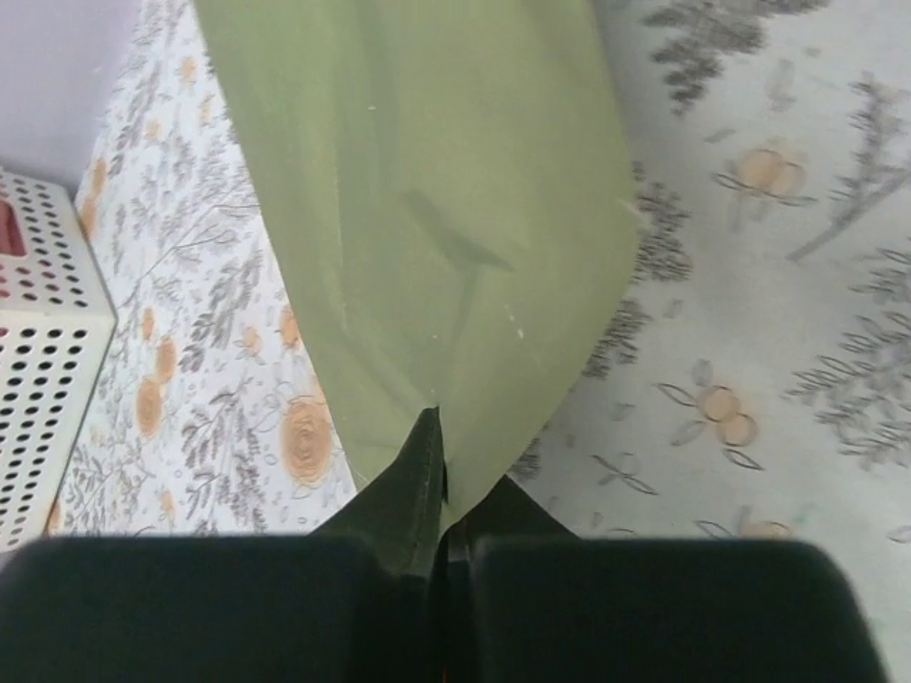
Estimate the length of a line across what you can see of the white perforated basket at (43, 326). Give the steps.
True size ≈ 32.0 cm
Opposite edges: (6, 550), (35, 180)
Size in the image = √((35 - 6)² + (550 - 180)²) = 371 px
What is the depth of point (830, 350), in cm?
14.2
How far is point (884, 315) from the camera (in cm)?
13.5
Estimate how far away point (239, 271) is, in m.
0.327
